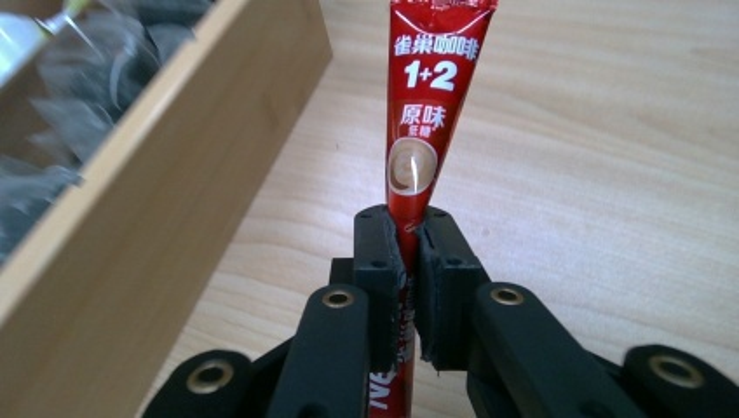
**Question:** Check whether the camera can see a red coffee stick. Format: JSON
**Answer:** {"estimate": true}

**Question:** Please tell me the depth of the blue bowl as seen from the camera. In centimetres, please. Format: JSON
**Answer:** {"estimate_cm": null}

